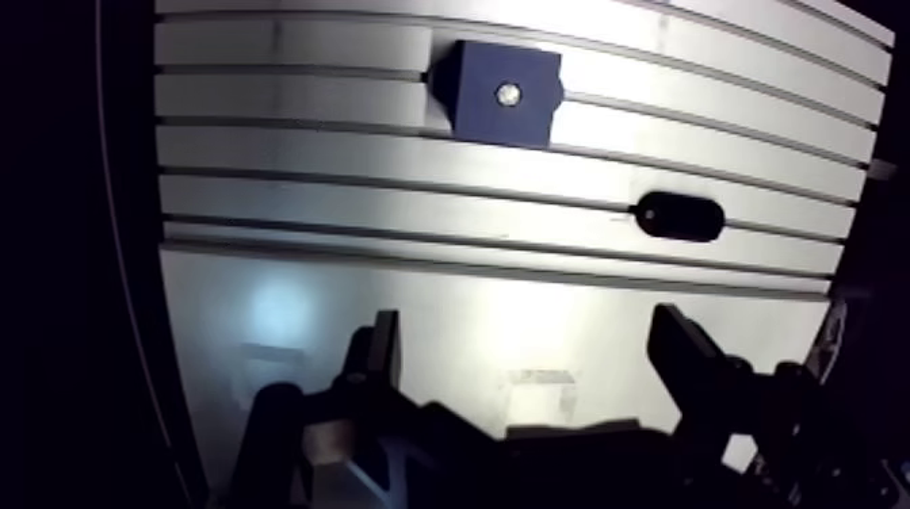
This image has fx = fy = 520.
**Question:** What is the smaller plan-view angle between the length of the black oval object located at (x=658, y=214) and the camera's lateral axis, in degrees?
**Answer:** 0°

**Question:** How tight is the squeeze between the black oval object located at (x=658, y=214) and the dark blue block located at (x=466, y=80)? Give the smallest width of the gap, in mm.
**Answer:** 137 millimetres

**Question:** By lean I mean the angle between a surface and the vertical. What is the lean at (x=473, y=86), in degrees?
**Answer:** 89°

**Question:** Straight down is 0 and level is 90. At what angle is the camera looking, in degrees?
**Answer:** 22°

